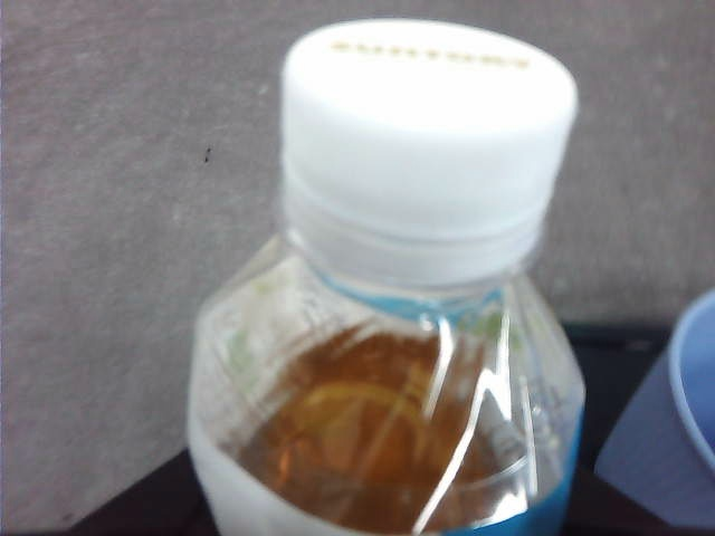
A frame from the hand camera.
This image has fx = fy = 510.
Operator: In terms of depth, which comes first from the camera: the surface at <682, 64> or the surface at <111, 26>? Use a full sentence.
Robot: The surface at <682, 64> and the surface at <111, 26> differ in depth, and the closer of them is the surface at <682, 64>.
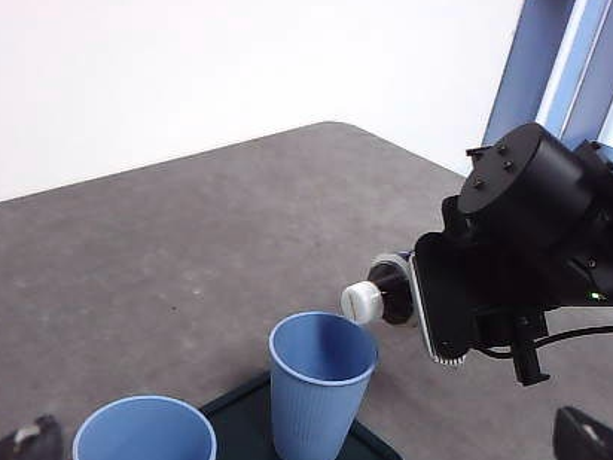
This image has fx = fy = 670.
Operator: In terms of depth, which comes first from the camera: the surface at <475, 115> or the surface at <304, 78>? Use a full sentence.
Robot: The surface at <475, 115> and the surface at <304, 78> differ in depth, and the closer of them is the surface at <304, 78>.
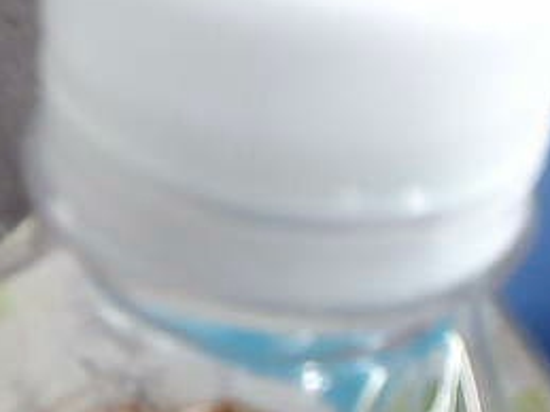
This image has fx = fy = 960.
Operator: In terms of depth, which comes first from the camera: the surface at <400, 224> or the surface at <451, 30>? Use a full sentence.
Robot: The surface at <400, 224> and the surface at <451, 30> differ in depth, and the closer of them is the surface at <400, 224>.
